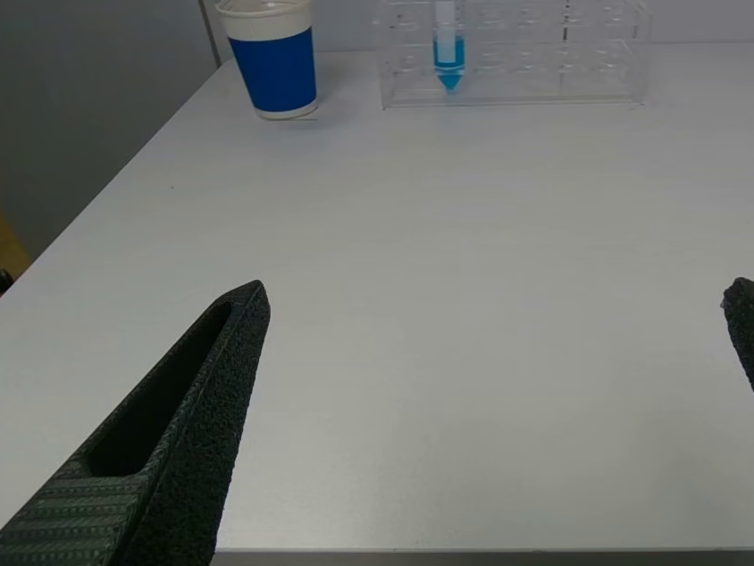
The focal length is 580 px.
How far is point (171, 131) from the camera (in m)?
0.528
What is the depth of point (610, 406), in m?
0.271
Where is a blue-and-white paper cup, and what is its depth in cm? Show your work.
Position in the image: (292, 99)
Opposite edges: (236, 58), (313, 53)
Span in the image = √((313 - 236)² + (58 - 53)²) = 77 px
Real span ≈ 6.7 cm
Distance from the camera = focal length × real span / span in the image = 580 × 6.7 / 77 = 50.5 cm
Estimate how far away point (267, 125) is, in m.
0.531
